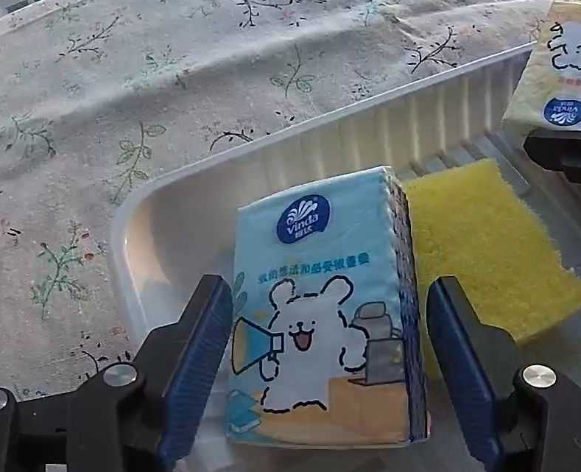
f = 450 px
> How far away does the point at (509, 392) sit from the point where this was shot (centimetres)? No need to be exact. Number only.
7
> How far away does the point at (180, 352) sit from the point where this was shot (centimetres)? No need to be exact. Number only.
9
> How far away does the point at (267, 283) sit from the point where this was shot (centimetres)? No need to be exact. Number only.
12
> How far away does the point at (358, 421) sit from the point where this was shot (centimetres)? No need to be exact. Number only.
9
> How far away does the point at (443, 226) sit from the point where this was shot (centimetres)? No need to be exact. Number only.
14
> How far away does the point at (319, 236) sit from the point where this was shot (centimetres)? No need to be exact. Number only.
12
